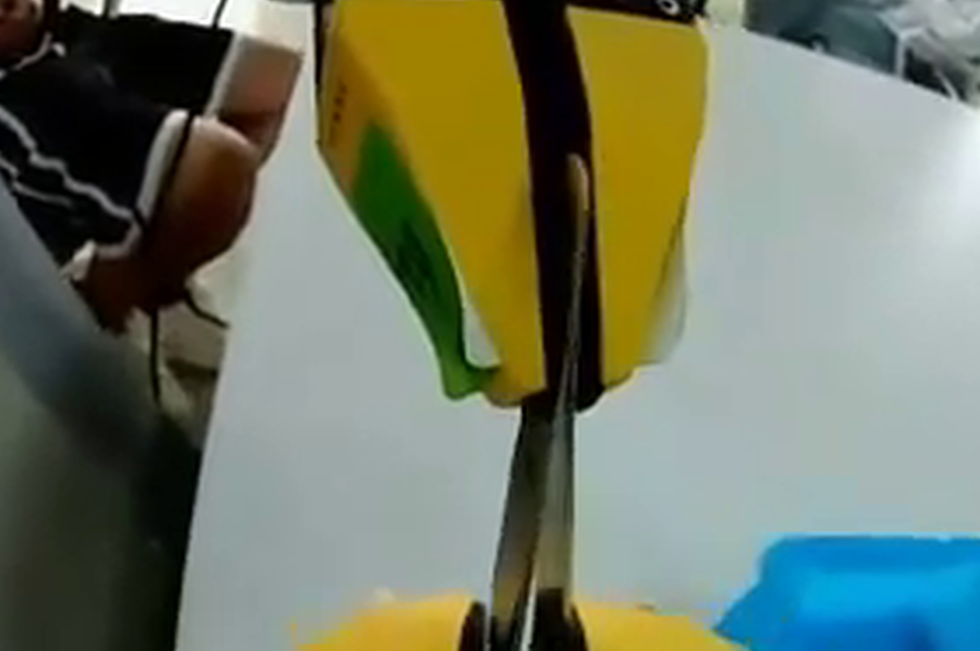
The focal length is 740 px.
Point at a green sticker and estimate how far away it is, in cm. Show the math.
Position in the image: (393, 215)
Edge pixels: (360, 147), (479, 385)
Apparent span = sqrt((479 - 360)**2 + (385 - 147)**2) = 266 px
Actual span ~ 3.0 cm
Depth = focal length * actual span / apparent span = 740 * 3.0 / 266 = 8.3 cm
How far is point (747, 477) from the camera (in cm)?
30.3
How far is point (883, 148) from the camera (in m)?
0.638
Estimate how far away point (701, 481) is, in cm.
29.6
